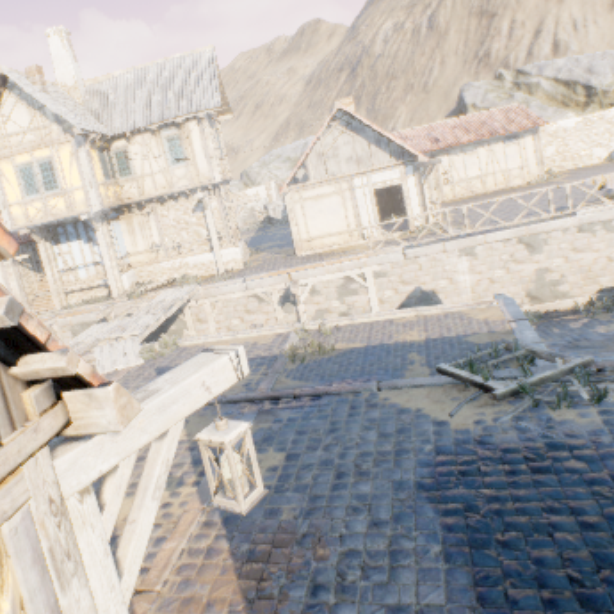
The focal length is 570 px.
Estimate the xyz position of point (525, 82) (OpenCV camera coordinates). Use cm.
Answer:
(1520, -1611, 4246)

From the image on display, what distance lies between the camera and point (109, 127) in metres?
23.6

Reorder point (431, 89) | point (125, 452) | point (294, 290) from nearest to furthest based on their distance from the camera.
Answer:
point (125, 452) → point (294, 290) → point (431, 89)

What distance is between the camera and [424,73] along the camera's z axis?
7168 centimetres

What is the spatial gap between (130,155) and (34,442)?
77.8 ft

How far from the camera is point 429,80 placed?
230ft

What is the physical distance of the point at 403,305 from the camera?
2255 cm

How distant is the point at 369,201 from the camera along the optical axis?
25.1 metres

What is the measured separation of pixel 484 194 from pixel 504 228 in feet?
39.3

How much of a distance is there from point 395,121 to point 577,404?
2602 inches

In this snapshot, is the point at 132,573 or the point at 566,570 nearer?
the point at 132,573

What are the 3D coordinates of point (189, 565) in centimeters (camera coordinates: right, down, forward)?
(-132, 280, 630)

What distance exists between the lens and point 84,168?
2106cm

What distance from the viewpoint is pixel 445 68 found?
229 feet

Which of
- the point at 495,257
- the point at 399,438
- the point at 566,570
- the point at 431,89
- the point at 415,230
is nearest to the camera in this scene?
the point at 566,570

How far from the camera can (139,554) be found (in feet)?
9.80

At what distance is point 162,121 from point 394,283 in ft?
38.4

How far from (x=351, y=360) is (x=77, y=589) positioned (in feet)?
30.6

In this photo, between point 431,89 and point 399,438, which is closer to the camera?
point 399,438

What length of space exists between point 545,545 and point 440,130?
3197cm

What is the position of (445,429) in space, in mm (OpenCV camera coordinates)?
(1825, 1642, 8335)

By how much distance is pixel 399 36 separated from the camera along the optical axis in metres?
80.5

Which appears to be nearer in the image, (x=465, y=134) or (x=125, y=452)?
(x=125, y=452)
